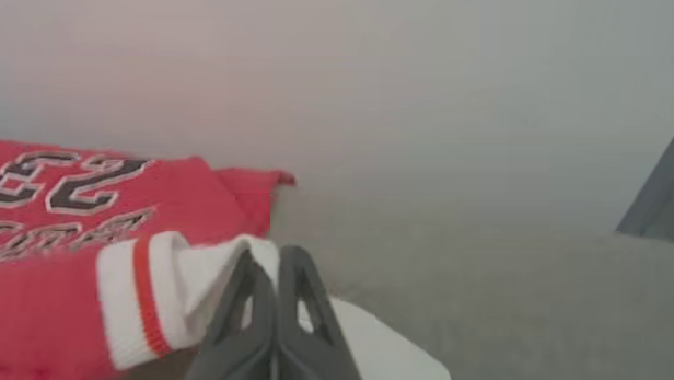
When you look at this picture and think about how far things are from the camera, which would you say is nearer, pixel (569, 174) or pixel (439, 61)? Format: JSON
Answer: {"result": "pixel (439, 61)"}
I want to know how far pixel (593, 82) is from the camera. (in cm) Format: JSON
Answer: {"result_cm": 37.8}
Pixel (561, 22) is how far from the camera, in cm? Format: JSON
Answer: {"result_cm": 34.5}
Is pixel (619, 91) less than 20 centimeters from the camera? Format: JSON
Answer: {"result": false}
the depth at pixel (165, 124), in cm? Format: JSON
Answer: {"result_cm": 43.9}
